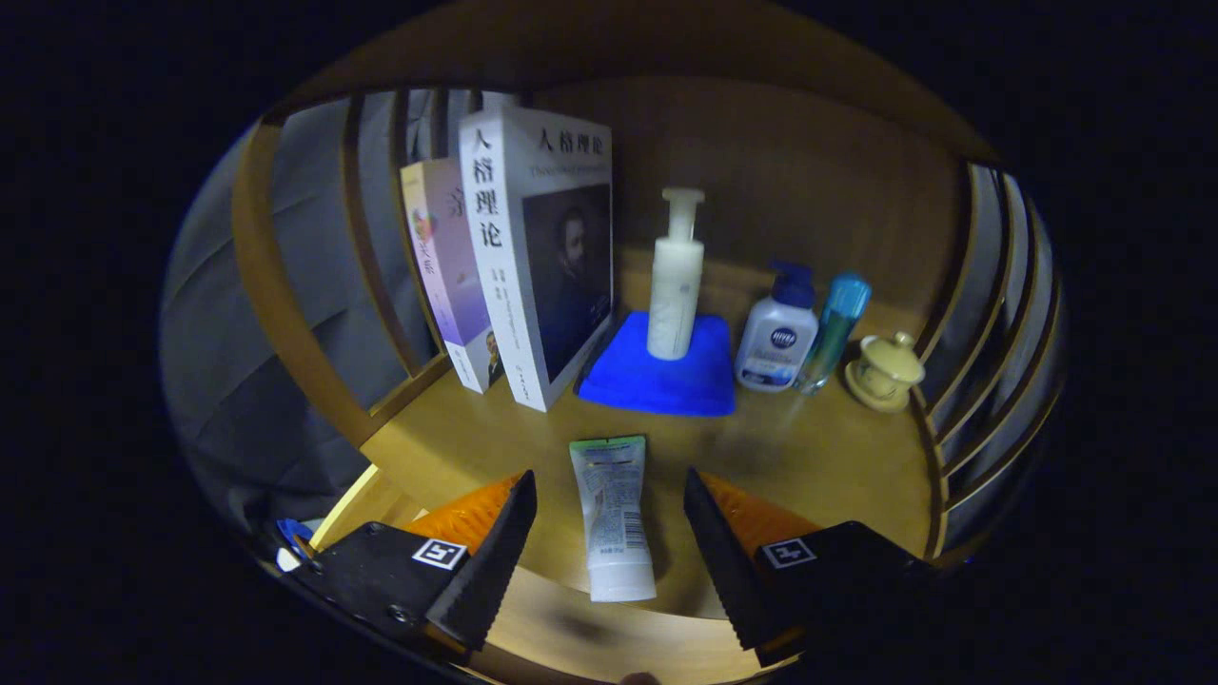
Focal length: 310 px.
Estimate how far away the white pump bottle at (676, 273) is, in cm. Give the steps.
True span ≈ 4.0 cm
Edge pixels: (652, 271), (700, 276)
Span in pixels = sqrt((700 - 652)^2 + (276 - 271)^2) = 48 px
Distance = focal length * true span / span in pixels = 310 * 4.0 / 48 = 25.8 cm
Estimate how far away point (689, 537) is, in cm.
16.4
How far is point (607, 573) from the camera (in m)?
0.12
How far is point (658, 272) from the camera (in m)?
0.25
